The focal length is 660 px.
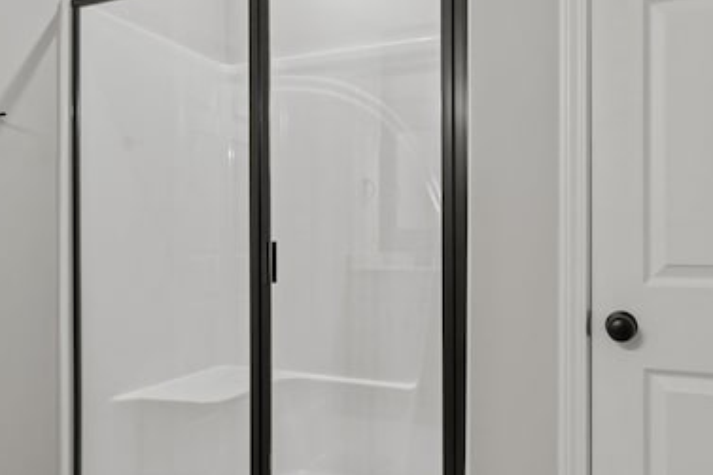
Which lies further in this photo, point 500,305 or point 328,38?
point 328,38

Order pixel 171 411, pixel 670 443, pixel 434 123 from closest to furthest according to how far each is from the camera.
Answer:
pixel 670 443
pixel 434 123
pixel 171 411

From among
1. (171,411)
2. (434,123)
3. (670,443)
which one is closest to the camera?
(670,443)

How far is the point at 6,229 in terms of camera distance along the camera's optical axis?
213 centimetres

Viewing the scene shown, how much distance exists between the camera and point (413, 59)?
185cm

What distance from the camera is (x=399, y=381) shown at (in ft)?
6.66

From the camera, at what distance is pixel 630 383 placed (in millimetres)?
1311

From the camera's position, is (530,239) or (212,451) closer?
(530,239)

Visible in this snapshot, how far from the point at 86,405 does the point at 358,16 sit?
159 centimetres

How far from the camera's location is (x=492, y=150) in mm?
1433

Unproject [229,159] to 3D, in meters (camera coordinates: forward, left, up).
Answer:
(2.07, 0.39, 0.24)

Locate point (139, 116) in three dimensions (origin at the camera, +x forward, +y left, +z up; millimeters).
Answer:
(2237, 726, 405)

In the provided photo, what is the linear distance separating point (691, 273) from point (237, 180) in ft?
4.34

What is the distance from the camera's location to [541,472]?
1.39 metres

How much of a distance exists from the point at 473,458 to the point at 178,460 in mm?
1131

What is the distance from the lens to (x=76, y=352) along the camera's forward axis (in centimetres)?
232

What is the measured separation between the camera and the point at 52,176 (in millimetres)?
2298

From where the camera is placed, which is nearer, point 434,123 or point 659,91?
point 659,91

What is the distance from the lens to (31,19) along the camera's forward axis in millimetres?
2205

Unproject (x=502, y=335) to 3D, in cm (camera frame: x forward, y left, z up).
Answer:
(143, -32, -22)

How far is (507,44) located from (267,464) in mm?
1365

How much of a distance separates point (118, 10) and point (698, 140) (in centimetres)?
187

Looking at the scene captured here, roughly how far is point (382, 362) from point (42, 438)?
3.87 ft
